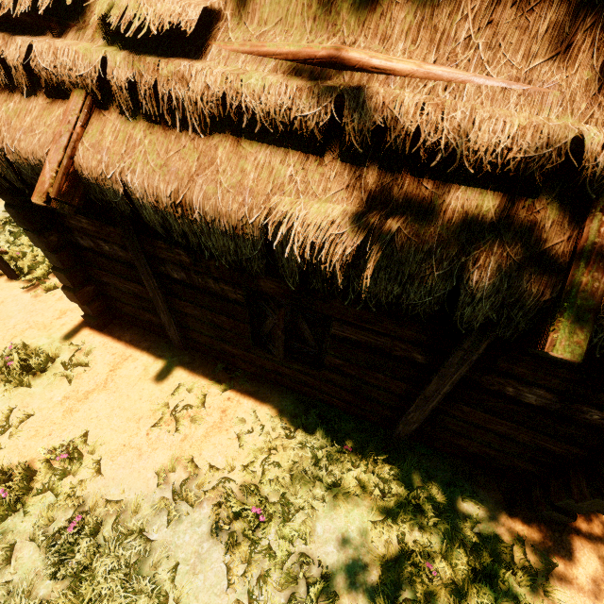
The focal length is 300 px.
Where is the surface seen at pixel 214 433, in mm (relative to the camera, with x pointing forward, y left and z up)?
(4562, 1319, -1989)

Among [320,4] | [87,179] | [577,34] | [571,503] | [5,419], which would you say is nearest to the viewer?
[577,34]

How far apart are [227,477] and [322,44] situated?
191 inches

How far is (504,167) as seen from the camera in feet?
6.50

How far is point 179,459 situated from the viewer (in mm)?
4246

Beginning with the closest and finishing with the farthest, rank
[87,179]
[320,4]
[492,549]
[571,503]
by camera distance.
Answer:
[320,4] → [87,179] → [571,503] → [492,549]

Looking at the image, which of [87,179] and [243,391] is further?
[243,391]

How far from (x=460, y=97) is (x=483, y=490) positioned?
4796 mm

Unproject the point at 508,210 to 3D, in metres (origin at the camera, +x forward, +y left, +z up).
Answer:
(1.95, -1.33, 0.59)

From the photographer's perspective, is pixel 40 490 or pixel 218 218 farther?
pixel 40 490

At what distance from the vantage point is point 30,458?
4.23 meters

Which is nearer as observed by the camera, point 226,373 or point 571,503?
point 571,503

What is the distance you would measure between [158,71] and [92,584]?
518 cm

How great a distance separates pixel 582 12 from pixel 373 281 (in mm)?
2054

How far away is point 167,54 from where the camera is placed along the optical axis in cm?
247

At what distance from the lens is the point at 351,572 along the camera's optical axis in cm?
357

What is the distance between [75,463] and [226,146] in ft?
15.3

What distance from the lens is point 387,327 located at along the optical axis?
3.13m

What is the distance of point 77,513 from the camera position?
12.1ft

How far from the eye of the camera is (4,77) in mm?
2885

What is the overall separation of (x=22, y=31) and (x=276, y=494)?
5.77m

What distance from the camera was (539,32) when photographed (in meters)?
1.92

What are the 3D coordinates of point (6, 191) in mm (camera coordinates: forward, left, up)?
(3752, 3676, 1378)
